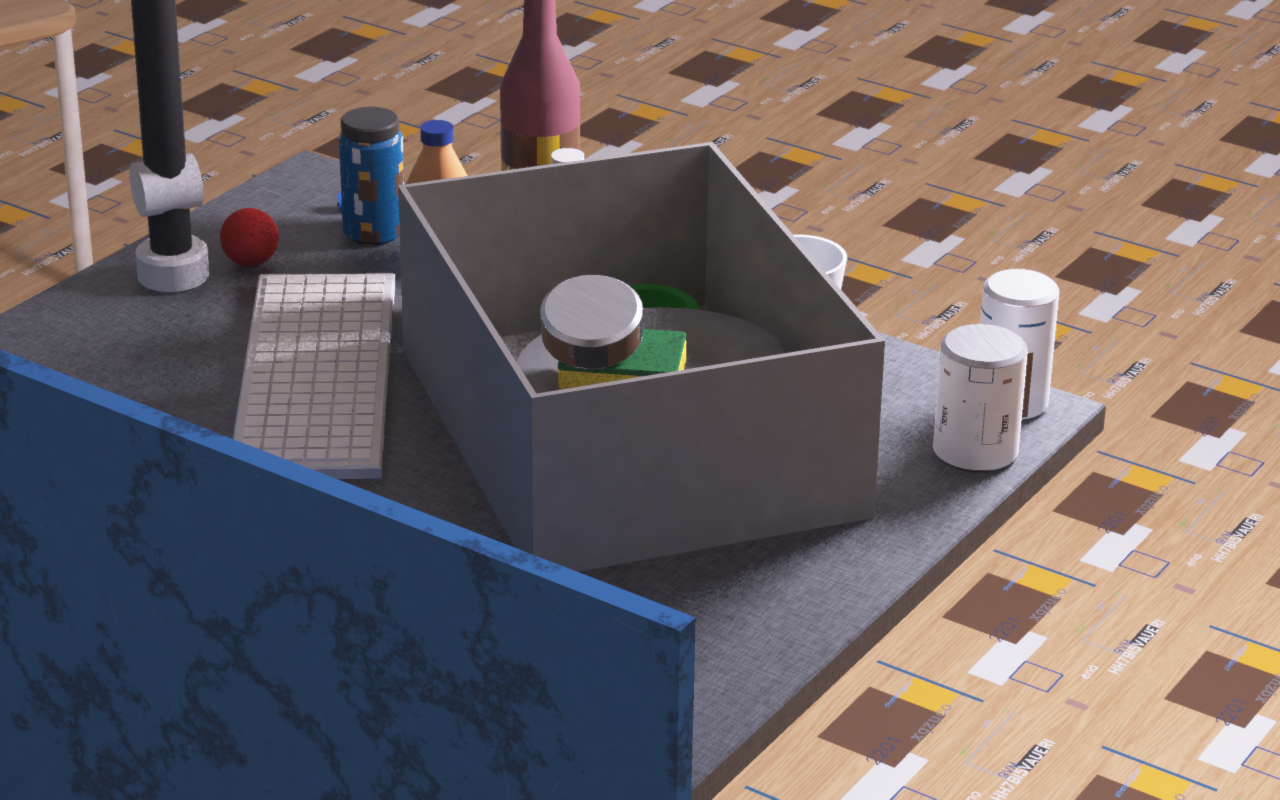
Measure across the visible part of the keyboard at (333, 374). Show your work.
Actual size ~ 13.2 cm
Edges: (244, 368), (387, 378)
Size in pixels = sqrt((387 - 244)**2 + (378 - 368)**2) = 143 px
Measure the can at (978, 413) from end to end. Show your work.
Actual size ~ 12.6 cm
Edges: (974, 471), (985, 324)
Size in pixels = sqrt((985 - 974)**2 + (471 - 324)**2) = 147 px
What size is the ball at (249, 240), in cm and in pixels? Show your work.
Actual size ~ 5.6 cm
Edges: (249, 208), (249, 266)
Size in pixels = 266 - 208 = 58 px
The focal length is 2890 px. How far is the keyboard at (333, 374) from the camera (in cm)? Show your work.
Depth = focal length * actual size / size in pixels = 2890 * 13.2 / 143 = 266.8 cm
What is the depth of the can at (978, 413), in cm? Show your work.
Depth = focal length * actual size / size in pixels = 2890 * 12.6 / 147 = 247.7 cm
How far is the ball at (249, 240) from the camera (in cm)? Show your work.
Depth = focal length * actual size / size in pixels = 2890 * 5.6 / 58 = 279.0 cm
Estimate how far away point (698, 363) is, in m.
2.486
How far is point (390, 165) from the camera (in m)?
2.811
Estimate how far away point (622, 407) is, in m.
2.288
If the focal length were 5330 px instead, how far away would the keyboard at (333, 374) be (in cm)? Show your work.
Depth = focal length * actual size / size in pixels = 5330 * 13.2 / 143 = 492.0 cm
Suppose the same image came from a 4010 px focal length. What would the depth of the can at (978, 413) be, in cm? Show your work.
Depth = focal length * actual size / size in pixels = 4010 * 12.6 / 147 = 343.7 cm
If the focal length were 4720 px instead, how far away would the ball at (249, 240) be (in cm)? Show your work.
Depth = focal length * actual size / size in pixels = 4720 * 5.6 / 58 = 455.7 cm
